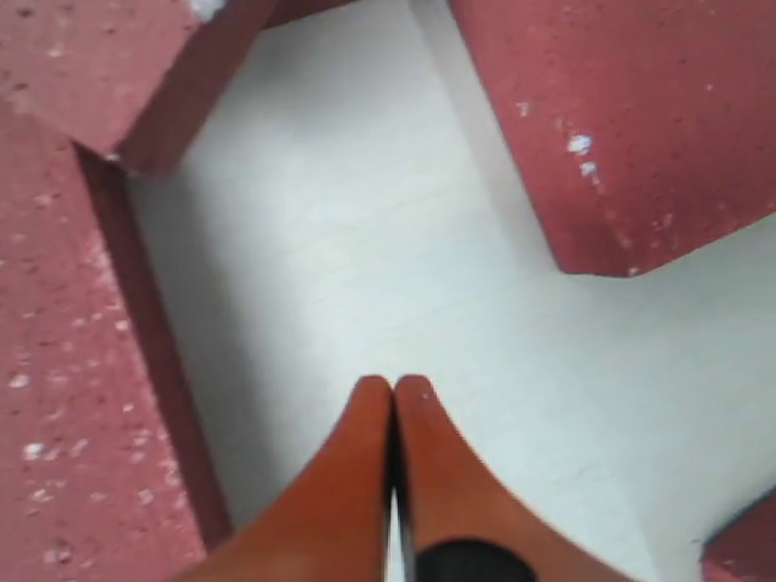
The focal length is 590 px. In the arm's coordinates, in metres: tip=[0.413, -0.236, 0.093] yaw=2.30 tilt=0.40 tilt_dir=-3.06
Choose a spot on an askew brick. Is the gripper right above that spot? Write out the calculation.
Askew brick: at (112, 496)
Where the gripper would land: (323, 340)
Offset right in the picture ≈ -0.062 m
Offset up in the picture ≈ -0.030 m
Picture right, in the arm's axes = (cos(yaw), sin(yaw)) = (cos(2.30), sin(2.30)) = (-0.666, 0.746)
Picture up, in the arm's axes = (-sin(yaw), cos(yaw)) = (-0.746, -0.666)
Move = offset right × picture right + offset up × picture up = -0.062 × (-0.666, 0.746) + (-0.030) × (-0.746, -0.666) = (0.064, -0.026) m
Target = tip + move = (0.413, -0.236) + (0.064, -0.026) = (0.477, -0.262) m
Distance to move = √(0.064² + (-0.026)²) = 0.069 m
Lined up (within 0.02 m)? 0.069 ≥ 0.02, so no
